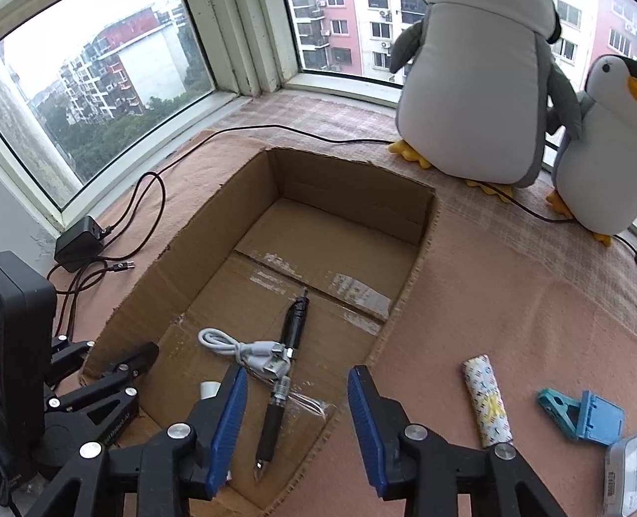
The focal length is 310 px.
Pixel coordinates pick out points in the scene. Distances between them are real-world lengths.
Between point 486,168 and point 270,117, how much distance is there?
334 mm

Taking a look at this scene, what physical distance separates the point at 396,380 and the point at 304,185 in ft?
0.631

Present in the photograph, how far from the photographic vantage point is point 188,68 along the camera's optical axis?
1.448 feet

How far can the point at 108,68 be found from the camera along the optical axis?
327mm

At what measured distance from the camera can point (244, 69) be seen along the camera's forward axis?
47.2cm

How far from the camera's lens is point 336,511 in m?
0.153

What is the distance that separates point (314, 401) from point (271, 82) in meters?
0.537

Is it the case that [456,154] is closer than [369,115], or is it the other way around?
[456,154]

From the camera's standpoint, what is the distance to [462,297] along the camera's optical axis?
0.236m

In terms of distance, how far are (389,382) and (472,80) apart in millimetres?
279

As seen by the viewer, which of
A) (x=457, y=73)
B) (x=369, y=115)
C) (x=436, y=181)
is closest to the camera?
(x=457, y=73)

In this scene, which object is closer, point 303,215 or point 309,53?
point 303,215

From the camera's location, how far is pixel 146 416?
194mm

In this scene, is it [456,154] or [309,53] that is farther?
[309,53]

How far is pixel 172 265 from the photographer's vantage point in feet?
0.747

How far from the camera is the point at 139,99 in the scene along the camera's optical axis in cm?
39.9

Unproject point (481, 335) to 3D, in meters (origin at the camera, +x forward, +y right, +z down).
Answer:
(0.215, 0.132, 0.058)

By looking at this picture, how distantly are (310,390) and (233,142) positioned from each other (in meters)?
0.363

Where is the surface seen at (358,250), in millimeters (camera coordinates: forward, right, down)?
(267, 35, -8)

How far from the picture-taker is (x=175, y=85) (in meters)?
0.439

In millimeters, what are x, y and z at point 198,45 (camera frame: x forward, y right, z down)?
(429, -205, -400)

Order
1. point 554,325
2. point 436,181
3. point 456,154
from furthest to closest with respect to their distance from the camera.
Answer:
1. point 436,181
2. point 456,154
3. point 554,325

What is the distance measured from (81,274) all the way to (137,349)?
0.190 meters
